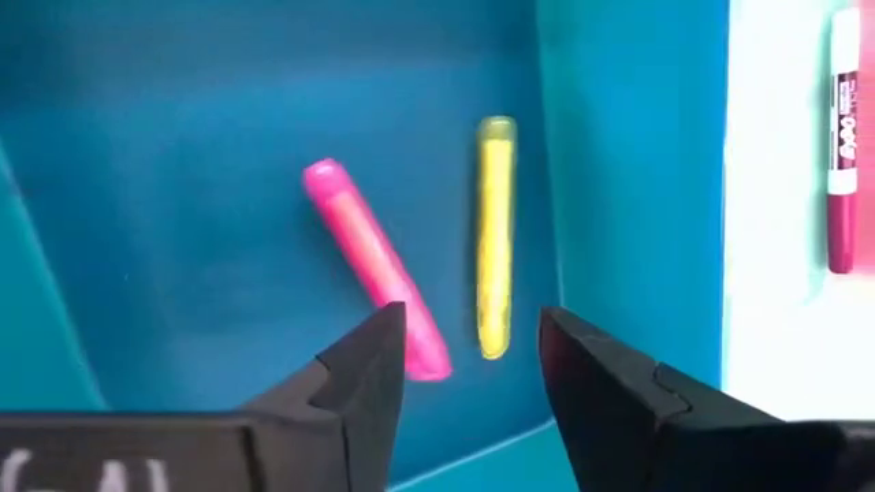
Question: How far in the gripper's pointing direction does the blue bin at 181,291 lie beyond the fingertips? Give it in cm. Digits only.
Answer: 2.5

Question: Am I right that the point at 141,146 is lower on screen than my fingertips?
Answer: No

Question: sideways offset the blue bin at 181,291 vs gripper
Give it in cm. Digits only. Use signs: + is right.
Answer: -8.9

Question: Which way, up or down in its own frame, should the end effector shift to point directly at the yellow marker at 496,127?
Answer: up

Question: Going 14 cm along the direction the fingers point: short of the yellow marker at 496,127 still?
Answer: No

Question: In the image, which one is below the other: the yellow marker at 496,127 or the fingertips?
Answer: The fingertips

